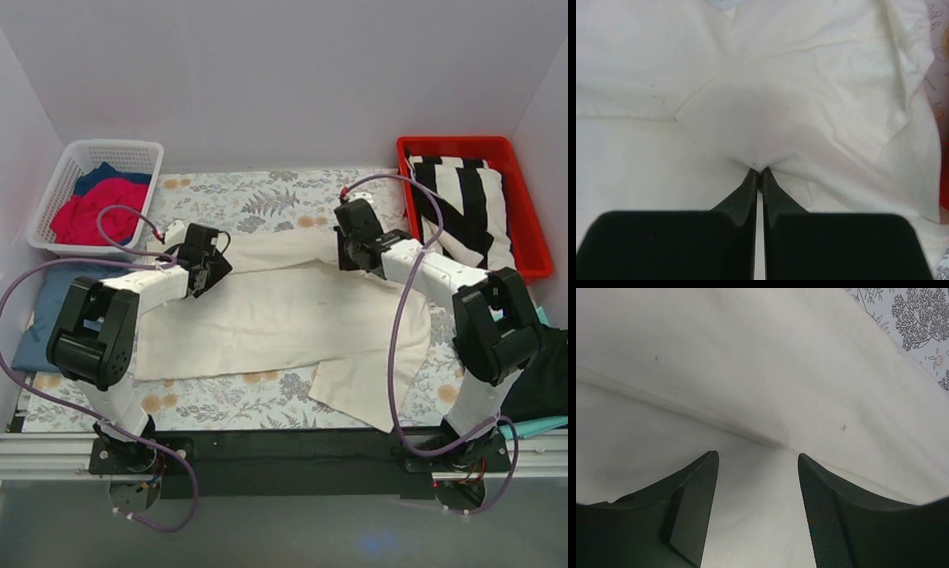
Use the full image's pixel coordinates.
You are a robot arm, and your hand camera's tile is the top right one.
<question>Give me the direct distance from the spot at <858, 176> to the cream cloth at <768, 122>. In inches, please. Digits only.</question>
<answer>3</answer>
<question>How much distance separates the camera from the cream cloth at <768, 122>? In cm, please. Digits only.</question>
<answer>19</answer>
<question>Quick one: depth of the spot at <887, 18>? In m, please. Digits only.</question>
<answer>0.18</answer>
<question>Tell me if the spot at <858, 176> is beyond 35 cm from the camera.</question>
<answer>Nope</answer>
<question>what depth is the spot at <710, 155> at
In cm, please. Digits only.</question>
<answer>21</answer>
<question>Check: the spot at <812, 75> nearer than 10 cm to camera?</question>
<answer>Nope</answer>
